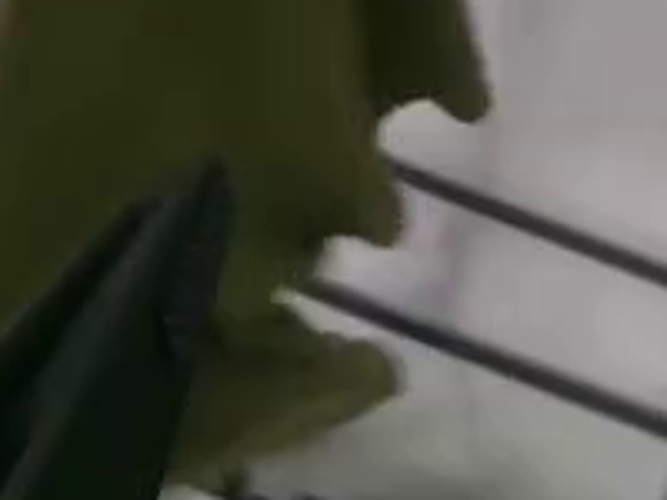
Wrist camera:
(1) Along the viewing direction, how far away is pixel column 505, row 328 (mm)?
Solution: roughly 1069 mm
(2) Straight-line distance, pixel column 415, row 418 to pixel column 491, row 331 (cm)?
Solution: roughly 11.3 cm
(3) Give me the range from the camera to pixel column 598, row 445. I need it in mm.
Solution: roughly 1042 mm
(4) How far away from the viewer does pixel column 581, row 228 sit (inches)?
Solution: roughly 42.1 in
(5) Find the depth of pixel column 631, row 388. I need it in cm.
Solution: roughly 104.3 cm
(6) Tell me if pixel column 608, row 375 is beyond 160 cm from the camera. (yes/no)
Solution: no
